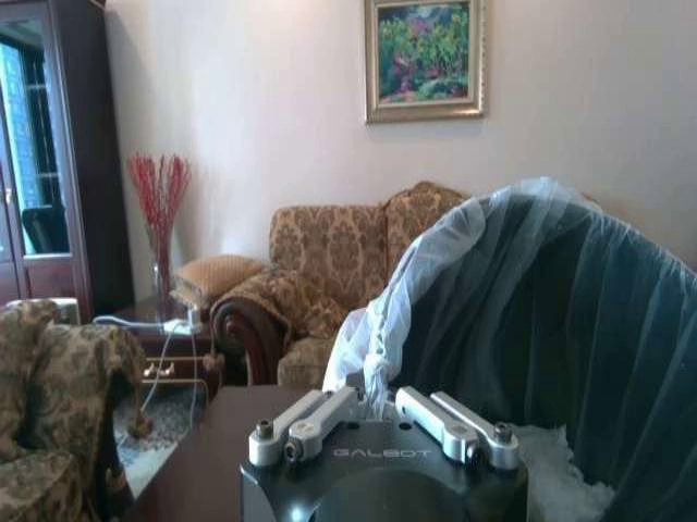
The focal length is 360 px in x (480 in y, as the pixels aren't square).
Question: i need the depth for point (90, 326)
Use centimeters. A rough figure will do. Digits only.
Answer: 128

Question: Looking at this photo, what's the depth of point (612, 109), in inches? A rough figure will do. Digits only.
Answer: 92

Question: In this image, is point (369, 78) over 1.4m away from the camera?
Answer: Yes.

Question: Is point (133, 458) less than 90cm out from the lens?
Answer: No.

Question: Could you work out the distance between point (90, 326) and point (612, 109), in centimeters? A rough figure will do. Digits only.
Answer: 303

